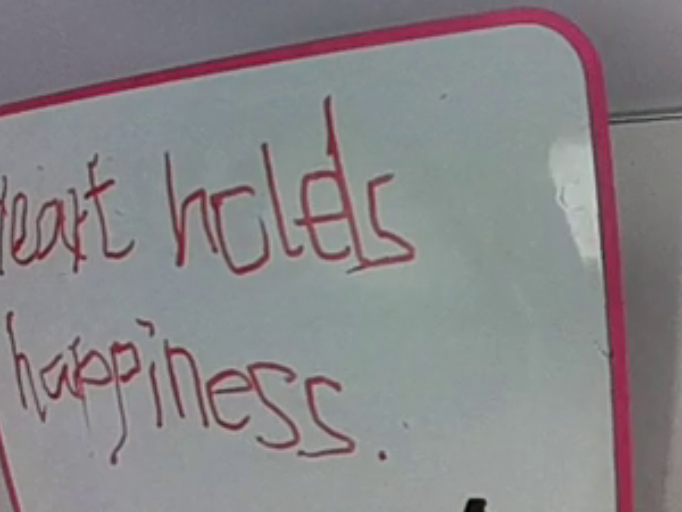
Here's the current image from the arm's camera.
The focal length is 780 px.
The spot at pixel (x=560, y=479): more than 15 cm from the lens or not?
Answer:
Yes.
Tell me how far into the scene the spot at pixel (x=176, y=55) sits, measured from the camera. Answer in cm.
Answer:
77.1 cm.
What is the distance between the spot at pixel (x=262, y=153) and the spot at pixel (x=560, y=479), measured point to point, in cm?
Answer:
17.0 cm.
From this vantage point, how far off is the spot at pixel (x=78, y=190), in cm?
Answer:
35.7 cm.
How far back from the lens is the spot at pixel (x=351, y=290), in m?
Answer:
0.302 m.
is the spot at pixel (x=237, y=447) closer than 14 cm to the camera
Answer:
No.
